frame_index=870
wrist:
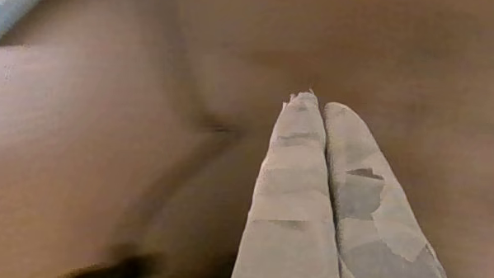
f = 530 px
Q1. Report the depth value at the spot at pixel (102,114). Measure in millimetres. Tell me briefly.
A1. Looks like 844 mm.

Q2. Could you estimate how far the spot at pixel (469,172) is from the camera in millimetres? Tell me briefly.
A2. Looks like 553 mm.

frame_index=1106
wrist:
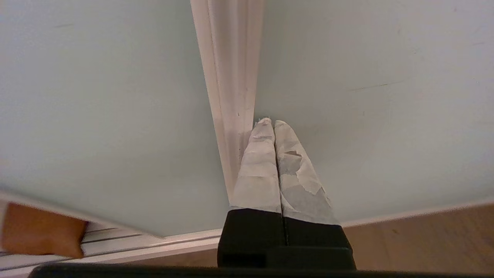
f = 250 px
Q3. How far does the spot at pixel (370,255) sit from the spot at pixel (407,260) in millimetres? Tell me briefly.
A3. Around 136 mm.

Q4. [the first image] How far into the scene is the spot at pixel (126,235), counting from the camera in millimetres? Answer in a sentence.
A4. Its depth is about 853 mm.

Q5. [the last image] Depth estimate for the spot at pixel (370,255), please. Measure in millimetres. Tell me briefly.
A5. Around 884 mm.

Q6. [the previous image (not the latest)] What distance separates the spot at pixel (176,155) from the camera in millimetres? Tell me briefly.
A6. Estimated at 771 mm.

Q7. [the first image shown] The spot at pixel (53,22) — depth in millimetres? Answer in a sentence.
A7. I'd estimate 876 mm.

